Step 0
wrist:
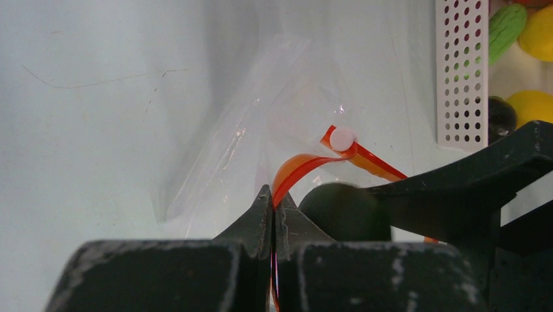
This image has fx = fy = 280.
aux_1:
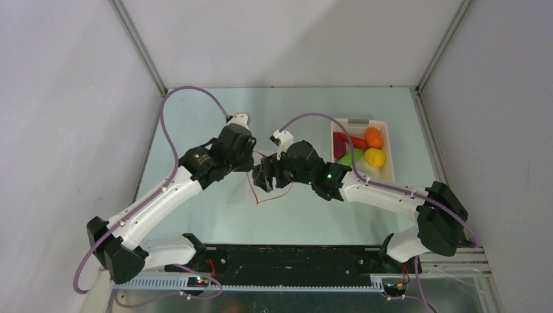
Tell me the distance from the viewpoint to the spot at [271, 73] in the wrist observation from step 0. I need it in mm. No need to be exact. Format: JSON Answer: {"answer_mm": 339}
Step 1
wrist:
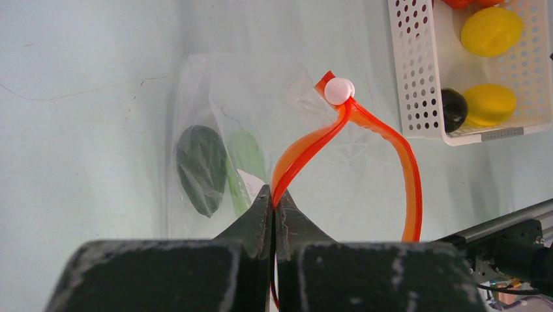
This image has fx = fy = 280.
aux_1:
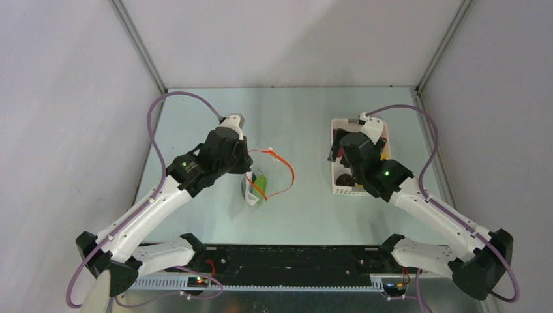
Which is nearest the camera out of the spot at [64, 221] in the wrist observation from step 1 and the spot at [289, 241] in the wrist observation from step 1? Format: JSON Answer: {"answer": "spot at [289, 241] in the wrist observation from step 1"}
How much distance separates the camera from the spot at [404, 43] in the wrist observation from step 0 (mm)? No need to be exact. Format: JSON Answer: {"answer_mm": 369}
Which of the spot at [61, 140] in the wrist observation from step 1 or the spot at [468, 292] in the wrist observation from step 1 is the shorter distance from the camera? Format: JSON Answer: {"answer": "spot at [468, 292] in the wrist observation from step 1"}
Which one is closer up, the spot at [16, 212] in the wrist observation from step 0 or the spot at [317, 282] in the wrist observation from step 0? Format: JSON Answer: {"answer": "spot at [317, 282] in the wrist observation from step 0"}
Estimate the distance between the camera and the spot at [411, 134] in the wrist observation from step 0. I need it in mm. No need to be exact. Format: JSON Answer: {"answer_mm": 383}
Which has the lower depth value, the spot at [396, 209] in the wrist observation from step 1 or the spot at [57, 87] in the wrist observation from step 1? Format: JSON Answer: {"answer": "spot at [57, 87] in the wrist observation from step 1"}
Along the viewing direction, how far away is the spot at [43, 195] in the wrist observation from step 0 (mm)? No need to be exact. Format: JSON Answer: {"answer_mm": 302}
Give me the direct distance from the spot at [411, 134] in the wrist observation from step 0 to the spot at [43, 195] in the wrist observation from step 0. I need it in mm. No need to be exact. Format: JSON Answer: {"answer_mm": 451}
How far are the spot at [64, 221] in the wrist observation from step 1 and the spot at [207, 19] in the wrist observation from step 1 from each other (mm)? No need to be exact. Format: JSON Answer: {"answer_mm": 285}
